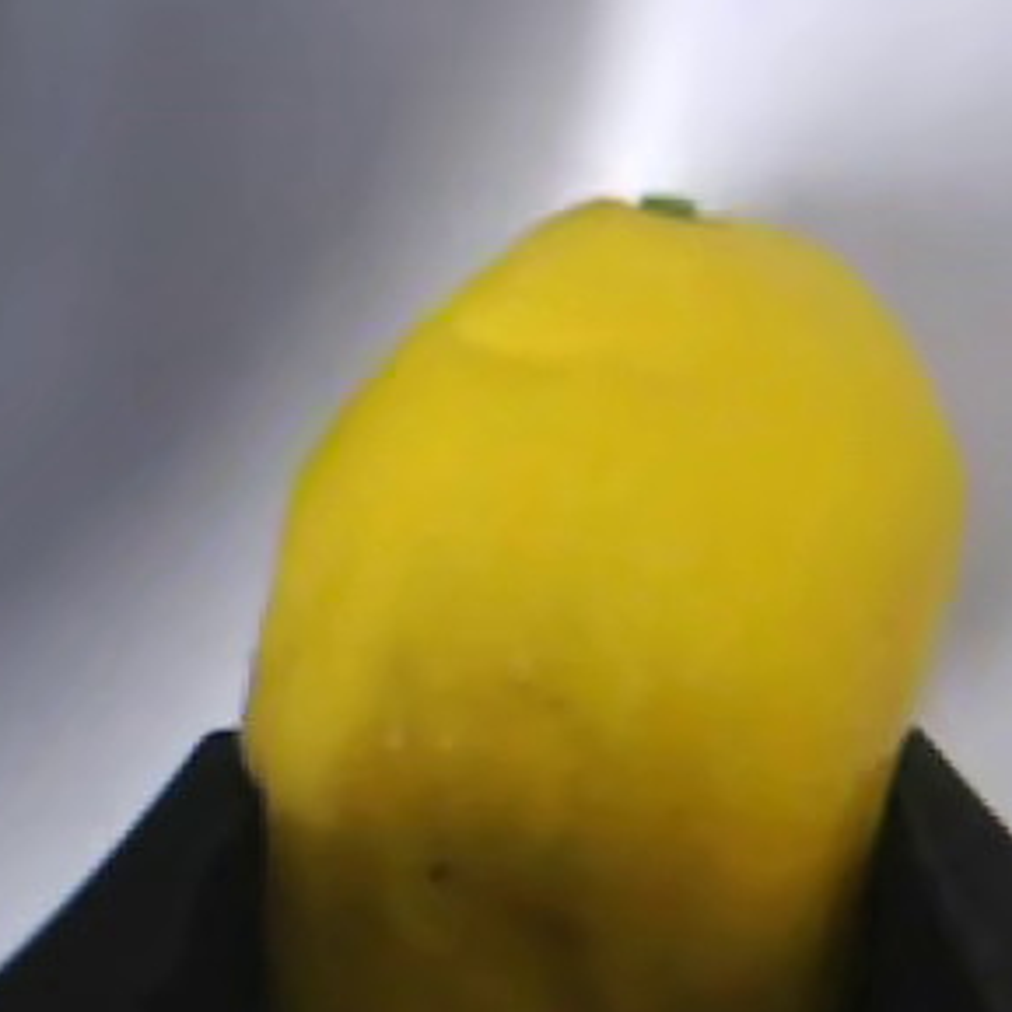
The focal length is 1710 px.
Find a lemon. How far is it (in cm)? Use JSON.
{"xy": [621, 555], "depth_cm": 10.4}
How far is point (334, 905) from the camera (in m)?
0.106
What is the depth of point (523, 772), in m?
0.102
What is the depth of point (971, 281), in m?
0.153
